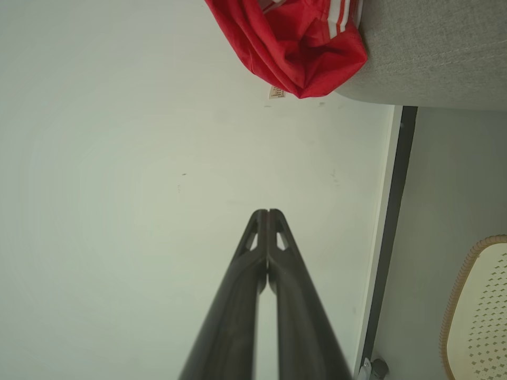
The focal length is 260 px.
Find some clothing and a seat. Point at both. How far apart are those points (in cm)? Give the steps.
Clothing: at (293, 42), depth ≈ 23.7 cm
Seat: at (484, 58), depth ≈ 15.4 cm
Offset across the image ≈ 13.1 cm
Depth offset = 23.7 - 15.4 = 8.3 cm
Total distance = √(offset across the image² + depth offset²) = √(13.1² + 8.3²) = 15.5 cm
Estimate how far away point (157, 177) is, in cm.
63.2
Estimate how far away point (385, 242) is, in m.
0.800
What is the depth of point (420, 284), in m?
0.696
